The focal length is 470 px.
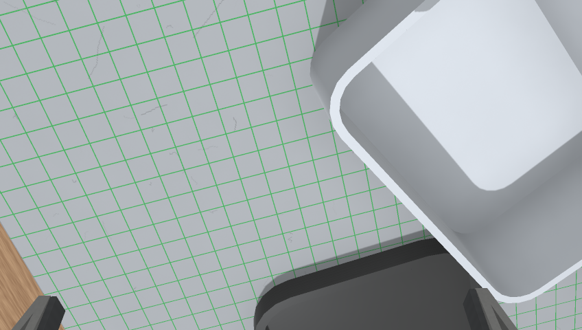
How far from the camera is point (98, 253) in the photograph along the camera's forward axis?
0.317 meters

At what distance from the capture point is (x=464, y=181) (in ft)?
1.037

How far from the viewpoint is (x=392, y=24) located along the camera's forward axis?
20.7cm

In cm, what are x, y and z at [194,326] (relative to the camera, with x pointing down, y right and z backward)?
(12.0, -7.2, -35.0)

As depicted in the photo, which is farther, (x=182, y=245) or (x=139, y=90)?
(x=182, y=245)

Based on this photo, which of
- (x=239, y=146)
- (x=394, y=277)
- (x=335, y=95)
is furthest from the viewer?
(x=394, y=277)

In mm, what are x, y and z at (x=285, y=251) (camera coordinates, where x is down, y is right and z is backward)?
(60, -4, -330)

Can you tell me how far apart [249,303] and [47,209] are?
0.152m

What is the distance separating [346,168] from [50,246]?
0.661ft

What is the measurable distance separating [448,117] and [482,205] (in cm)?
7.3

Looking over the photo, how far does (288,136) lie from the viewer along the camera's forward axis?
0.294m

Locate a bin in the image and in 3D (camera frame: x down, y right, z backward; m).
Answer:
(469, 126), at (-0.024, 0.113, -0.300)

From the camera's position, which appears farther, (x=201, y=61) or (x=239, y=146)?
(x=239, y=146)

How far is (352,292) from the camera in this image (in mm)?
347

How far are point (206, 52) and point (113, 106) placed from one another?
0.209 ft

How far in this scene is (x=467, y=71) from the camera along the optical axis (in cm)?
28.4

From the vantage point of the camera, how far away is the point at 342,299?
1.144 ft

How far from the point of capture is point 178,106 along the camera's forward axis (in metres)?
0.280
